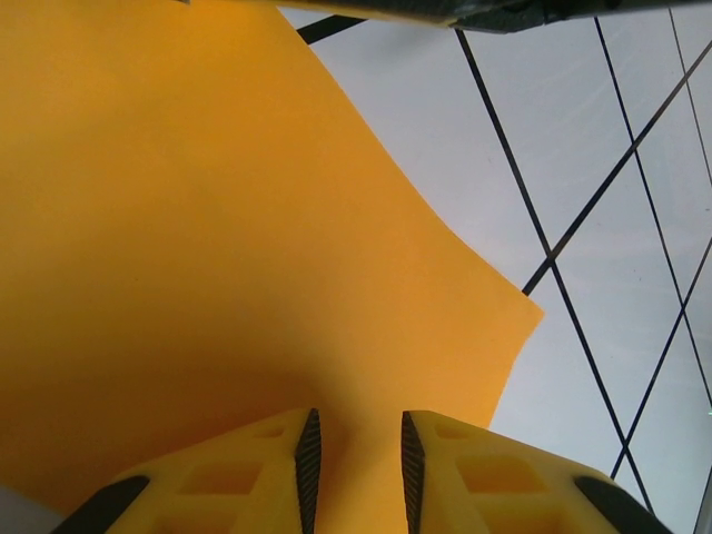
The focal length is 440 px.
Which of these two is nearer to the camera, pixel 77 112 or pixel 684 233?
pixel 77 112

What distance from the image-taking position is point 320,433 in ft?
0.33

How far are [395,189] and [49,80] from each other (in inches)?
3.02

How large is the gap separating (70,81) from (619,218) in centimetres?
21.2

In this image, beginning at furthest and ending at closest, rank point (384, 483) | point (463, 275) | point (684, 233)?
point (684, 233) → point (463, 275) → point (384, 483)

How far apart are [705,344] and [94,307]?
0.33 meters

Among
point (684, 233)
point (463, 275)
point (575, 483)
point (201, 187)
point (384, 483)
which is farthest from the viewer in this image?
point (684, 233)

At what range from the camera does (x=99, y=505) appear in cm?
5.6

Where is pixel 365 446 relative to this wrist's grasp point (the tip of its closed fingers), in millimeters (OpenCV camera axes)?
(1, 9, 14)

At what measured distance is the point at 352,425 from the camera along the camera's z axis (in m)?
0.10

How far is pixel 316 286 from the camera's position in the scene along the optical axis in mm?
101

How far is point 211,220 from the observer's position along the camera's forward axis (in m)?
0.09

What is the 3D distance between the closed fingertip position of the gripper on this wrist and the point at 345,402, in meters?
0.01

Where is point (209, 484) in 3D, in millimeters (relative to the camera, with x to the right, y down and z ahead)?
(-23, 34, 69)

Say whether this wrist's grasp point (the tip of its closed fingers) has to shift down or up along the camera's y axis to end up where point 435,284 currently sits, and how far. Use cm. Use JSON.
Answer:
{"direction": "up", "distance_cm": 3.0}

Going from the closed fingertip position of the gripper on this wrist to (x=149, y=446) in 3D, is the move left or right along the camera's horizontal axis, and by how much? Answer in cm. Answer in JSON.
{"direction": "left", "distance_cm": 3.8}

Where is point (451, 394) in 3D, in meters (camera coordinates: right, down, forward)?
(0.028, 0.036, 0.127)

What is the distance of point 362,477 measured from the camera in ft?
0.35

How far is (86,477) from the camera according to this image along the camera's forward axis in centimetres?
7.3

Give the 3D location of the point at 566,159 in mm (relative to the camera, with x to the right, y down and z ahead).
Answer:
(84, -44, 173)

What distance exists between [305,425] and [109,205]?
0.172 ft

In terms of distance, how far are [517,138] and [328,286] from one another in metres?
0.10

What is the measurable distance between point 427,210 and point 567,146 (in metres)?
0.09

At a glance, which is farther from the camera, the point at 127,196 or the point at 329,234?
the point at 329,234

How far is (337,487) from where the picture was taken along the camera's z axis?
102 millimetres

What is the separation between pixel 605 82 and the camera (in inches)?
7.81

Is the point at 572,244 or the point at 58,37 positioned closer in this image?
the point at 58,37
